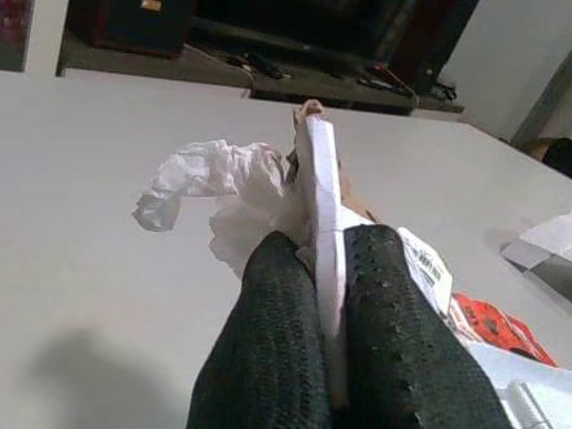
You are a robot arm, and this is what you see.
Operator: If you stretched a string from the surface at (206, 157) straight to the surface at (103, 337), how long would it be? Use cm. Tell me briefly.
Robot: approx 17.3 centimetres
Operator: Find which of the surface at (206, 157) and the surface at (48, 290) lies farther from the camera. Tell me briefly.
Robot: The surface at (48, 290), by depth.
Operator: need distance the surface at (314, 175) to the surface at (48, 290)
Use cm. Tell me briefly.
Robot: 22.7 centimetres or so.
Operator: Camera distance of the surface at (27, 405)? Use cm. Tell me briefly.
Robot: That's 20.9 centimetres.
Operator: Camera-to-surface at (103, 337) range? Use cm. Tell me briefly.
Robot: 25.7 centimetres or so.
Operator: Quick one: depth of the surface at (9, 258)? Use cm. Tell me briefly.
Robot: The camera is 28.0 centimetres from the surface at (9, 258).
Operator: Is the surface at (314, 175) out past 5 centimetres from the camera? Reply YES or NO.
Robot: YES.
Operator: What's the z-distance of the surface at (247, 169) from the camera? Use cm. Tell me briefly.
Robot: About 11.6 centimetres from the camera.
